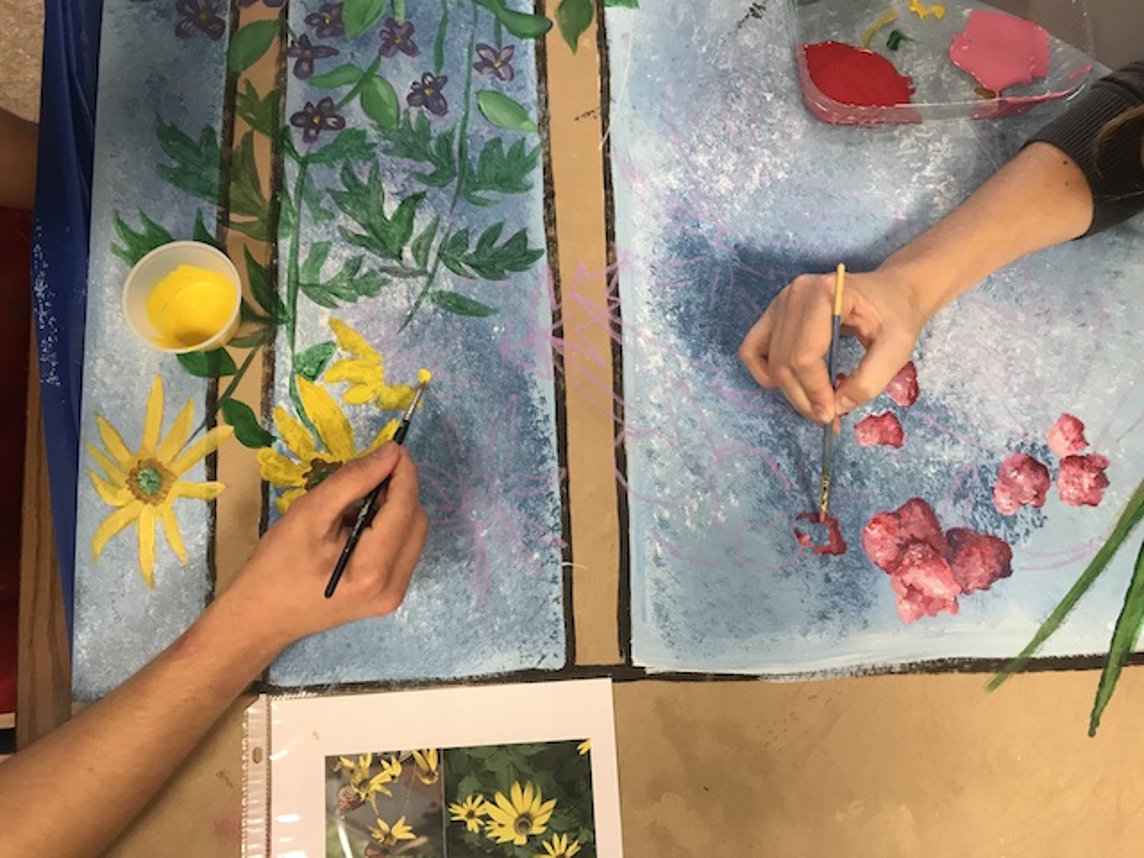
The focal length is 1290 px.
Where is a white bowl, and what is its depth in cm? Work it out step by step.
Location: (158, 272)
Endpoints: (124, 306), (236, 274)
Apparent size = √((236 − 124)² + (306 − 274)²) = 116 px
Physical size ≈ 7.1 cm
Depth = focal length × physical size ÷ apparent size = 1290 × 7.1 ÷ 116 = 79.0 cm
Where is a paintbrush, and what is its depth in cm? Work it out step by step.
Location: (832, 383)
Endpoints: (823, 522), (841, 263)
Apparent size = √((841 − 823)² + (522 − 263)²) = 260 px
Physical size ≈ 15.4 cm
Depth = focal length × physical size ÷ apparent size = 1290 × 15.4 ÷ 260 = 76.4 cm
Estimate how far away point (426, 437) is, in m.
0.792
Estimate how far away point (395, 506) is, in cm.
72.3
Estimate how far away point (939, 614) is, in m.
0.764
